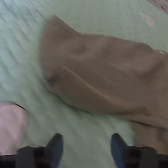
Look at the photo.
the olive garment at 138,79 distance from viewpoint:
27 cm
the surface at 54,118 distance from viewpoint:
19 cm
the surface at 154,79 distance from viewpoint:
30 cm
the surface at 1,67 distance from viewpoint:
20 cm
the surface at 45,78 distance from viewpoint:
22 cm
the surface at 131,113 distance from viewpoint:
23 cm
